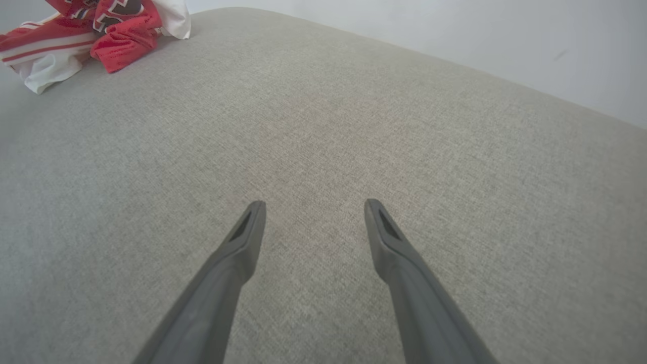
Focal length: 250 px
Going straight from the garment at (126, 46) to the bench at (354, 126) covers 28.4 centimetres.
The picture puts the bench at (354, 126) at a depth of 18.0 centimetres.
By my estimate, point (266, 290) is 11.6 centimetres from the camera.
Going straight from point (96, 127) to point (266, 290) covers 21.9 centimetres.
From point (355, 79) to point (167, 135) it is 16.5 centimetres.
